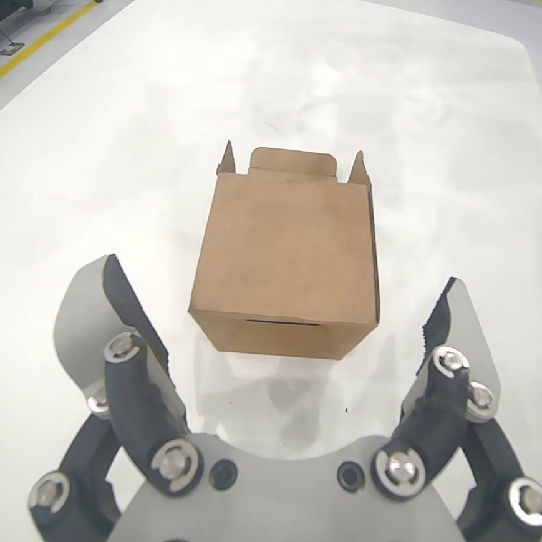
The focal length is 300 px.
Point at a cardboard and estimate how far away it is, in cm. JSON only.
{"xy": [285, 279], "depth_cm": 13.3}
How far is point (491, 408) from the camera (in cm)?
7.7
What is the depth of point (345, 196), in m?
0.16
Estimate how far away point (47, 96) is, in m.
0.31
